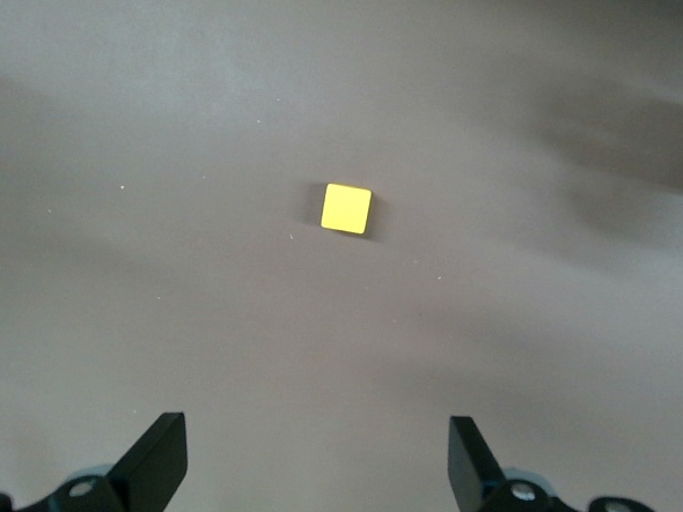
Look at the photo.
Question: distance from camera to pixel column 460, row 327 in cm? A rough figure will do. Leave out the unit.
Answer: 57

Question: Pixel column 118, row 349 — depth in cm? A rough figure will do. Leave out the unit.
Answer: 61

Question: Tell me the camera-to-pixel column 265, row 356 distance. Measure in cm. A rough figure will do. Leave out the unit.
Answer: 60

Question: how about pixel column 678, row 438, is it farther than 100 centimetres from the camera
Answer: No.

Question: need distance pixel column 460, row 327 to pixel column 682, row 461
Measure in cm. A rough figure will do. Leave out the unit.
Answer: 36

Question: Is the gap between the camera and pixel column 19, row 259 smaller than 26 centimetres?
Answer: No.

